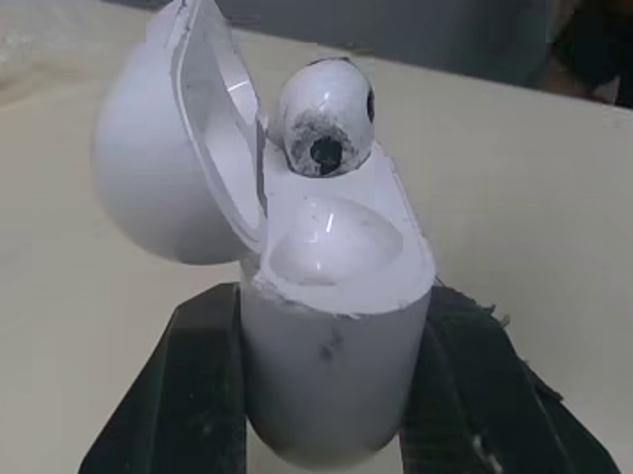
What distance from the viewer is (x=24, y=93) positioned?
1.636 feet

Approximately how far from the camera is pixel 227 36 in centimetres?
9.0

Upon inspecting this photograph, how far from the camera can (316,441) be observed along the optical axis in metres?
0.076

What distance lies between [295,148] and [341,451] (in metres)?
0.035

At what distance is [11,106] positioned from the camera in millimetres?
475

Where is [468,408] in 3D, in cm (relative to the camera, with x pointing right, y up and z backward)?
(1.4, -1.6, -6.5)

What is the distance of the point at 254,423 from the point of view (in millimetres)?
79

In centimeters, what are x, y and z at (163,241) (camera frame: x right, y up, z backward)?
(-1.7, 0.0, -7.8)

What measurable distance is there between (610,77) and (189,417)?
95.9 centimetres

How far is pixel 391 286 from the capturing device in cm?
7.1

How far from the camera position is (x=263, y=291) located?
70mm

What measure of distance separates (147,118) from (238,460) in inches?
1.37

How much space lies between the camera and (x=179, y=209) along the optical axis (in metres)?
0.074

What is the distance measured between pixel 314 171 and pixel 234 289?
1.7 cm

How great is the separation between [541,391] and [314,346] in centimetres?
2.2

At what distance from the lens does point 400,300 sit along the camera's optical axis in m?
0.070

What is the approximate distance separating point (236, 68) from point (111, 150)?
2.4 cm

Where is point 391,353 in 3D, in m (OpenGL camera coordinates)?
(0.007, -0.012, -0.072)
